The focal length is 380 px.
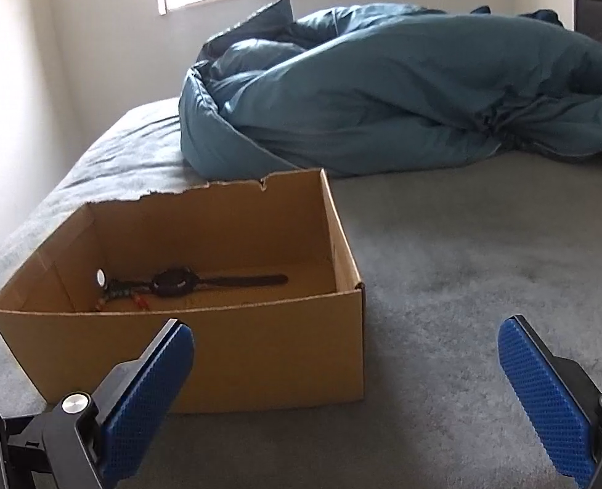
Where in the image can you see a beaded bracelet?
[121, 291]

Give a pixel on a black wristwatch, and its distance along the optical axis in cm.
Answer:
(178,283), 40.9 cm

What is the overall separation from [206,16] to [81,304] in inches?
73.15

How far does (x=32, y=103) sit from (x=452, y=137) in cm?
193.4

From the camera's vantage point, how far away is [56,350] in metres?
0.234

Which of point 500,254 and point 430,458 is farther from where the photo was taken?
point 500,254

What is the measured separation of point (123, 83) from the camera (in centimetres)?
184.0

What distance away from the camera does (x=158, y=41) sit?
1.742 metres

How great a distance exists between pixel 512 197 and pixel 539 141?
25.8 centimetres

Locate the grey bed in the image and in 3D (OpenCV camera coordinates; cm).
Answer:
[554, 276], at (27.3, 3.9, 34.4)

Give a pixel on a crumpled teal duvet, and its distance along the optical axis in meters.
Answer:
(399, 98), 0.601 meters

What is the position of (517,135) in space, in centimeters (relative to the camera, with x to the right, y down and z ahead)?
(45.6, -22.9, 68.5)

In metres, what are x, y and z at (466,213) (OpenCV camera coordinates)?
(0.231, -0.042, 0.493)

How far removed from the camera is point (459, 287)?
36.3 centimetres

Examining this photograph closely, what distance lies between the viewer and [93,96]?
1.850 m

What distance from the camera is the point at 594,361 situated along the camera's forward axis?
0.778ft

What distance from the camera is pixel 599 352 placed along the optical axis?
0.793 ft

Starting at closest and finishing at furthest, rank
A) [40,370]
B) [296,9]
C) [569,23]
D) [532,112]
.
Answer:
[40,370]
[532,112]
[569,23]
[296,9]

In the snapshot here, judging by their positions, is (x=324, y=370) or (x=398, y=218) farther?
(x=398, y=218)

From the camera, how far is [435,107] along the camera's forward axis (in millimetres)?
620

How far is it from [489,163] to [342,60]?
0.335 metres
